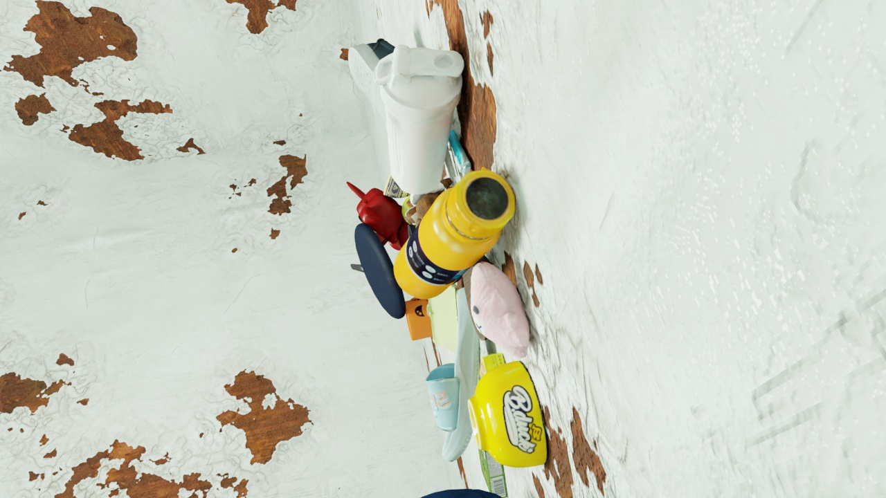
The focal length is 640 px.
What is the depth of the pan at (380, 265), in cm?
129.4
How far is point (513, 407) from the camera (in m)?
0.68
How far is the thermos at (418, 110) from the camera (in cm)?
79.0
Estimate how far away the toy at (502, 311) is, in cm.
65.5
